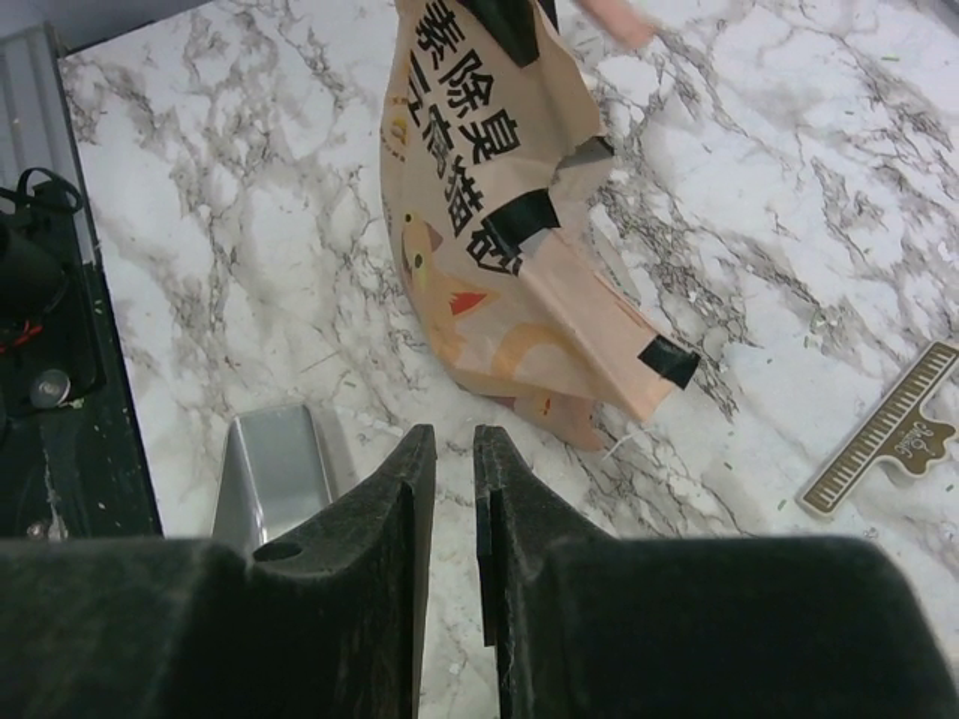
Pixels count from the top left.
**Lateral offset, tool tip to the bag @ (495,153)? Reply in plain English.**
Close to 0.014 meters right.

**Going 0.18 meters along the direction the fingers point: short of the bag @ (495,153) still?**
no

